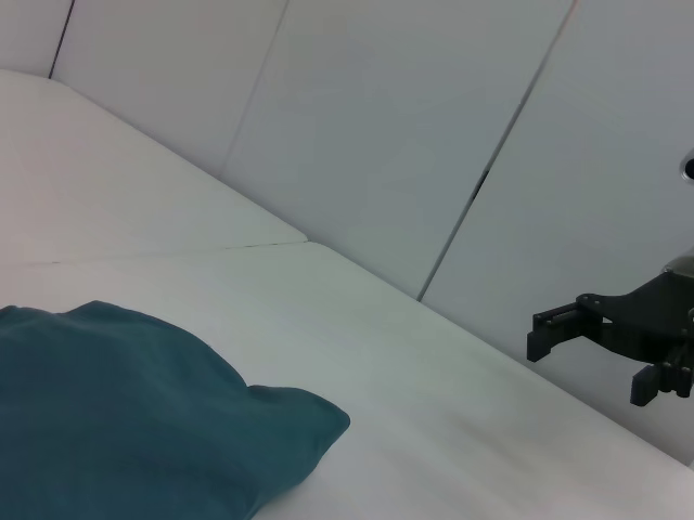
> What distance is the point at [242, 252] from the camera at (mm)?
approx. 778 millimeters
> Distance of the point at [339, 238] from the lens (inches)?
approx. 37.7 inches
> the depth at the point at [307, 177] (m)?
approx. 0.973 meters
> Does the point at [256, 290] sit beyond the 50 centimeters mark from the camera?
yes
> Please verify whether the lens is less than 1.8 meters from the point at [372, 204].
yes
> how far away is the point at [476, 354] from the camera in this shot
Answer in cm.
approx. 80.4 centimeters
